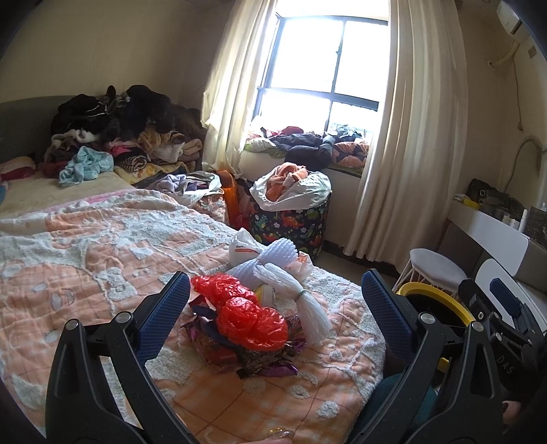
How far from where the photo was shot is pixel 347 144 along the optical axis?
57.84 inches

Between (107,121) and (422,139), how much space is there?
2243 mm

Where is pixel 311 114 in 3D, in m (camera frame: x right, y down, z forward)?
(0.444, -1.184, 2.180)

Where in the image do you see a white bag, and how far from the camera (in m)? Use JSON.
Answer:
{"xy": [246, 249], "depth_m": 0.389}

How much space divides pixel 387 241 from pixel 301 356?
133.6 centimetres

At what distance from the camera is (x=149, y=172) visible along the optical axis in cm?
141.4

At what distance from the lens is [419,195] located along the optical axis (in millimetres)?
1157

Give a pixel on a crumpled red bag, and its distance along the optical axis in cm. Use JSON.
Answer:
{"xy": [246, 311], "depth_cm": 20.1}

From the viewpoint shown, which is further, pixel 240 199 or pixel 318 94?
pixel 318 94

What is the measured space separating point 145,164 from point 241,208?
881 millimetres

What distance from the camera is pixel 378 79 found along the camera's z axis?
67.77 inches

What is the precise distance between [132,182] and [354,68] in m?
2.470

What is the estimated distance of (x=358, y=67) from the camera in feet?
5.843

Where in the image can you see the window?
[325,61]

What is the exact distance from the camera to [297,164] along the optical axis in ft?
5.166

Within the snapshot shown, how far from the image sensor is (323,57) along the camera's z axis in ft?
6.366

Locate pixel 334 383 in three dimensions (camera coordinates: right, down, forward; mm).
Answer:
(79, 215, 200)

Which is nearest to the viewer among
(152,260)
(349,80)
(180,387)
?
(180,387)

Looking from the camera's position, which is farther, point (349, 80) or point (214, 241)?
point (349, 80)

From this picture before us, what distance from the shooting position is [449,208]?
3.523 feet
